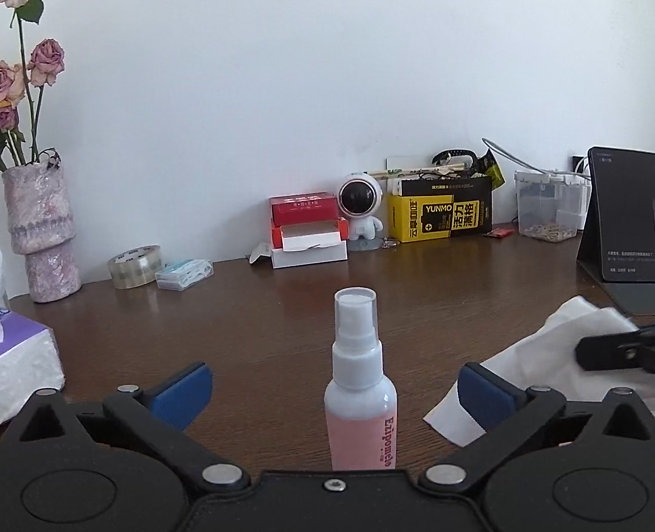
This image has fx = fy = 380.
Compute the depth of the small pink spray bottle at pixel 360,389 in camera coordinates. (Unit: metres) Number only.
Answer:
0.155
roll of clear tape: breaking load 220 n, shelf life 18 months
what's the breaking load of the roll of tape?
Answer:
220 n
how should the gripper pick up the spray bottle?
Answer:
grip it gently around the body and keep it upright so you don't press the nozzle or pull off the cap.
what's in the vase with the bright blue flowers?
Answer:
the flowers are pink, not blue
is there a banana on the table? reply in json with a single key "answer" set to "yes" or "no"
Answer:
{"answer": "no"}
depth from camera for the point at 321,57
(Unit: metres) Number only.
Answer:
0.605
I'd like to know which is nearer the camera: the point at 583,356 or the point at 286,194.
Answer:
point at 583,356
